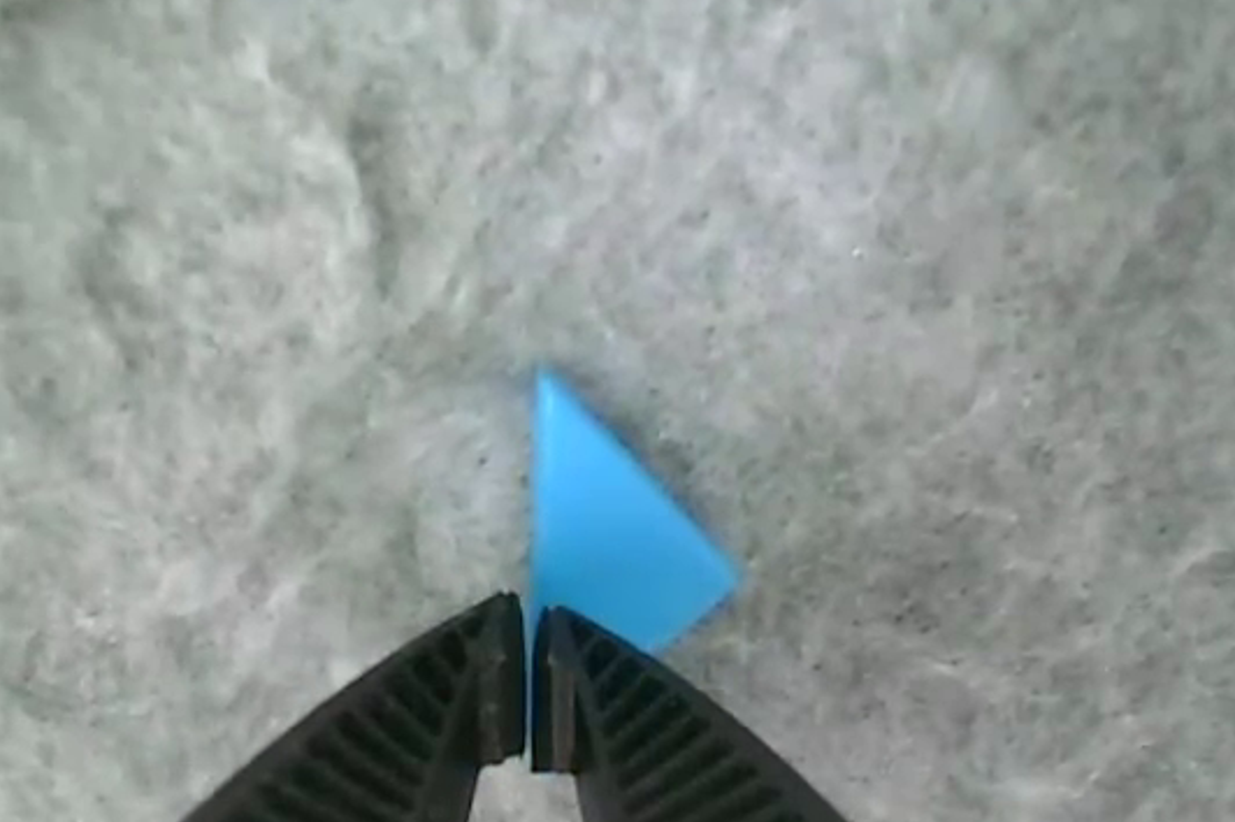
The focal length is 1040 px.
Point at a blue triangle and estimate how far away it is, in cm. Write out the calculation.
Location: (623, 558)
Opposite edges: (532, 579), (647, 471)
Apparent size = sqrt((647 - 532)^2 + (579 - 471)^2) = 158 px
Real size ≈ 1.9 cm
Depth = focal length * real size / apparent size = 1040 * 1.9 / 158 = 12.5 cm
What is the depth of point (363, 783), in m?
0.095
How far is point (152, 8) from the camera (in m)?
0.107
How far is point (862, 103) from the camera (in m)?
0.118
